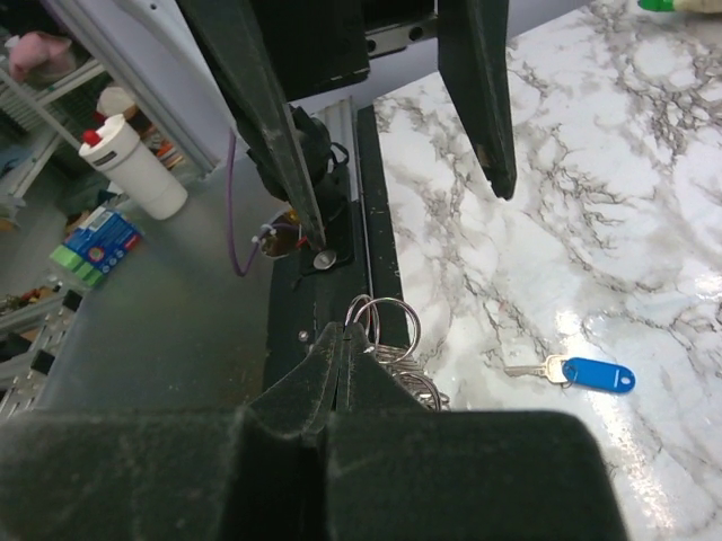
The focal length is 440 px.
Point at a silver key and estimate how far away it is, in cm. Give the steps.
Location: (549, 369)
Endpoints: (504, 369), (561, 369)
Apparent size = 561 - 504 = 57 px
Real size ≈ 4.3 cm
Distance from the camera = focal length × real size / apparent size = 440 × 4.3 / 57 = 33.2 cm
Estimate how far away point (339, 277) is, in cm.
51.3
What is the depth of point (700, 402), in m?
0.296
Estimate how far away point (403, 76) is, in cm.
74.2
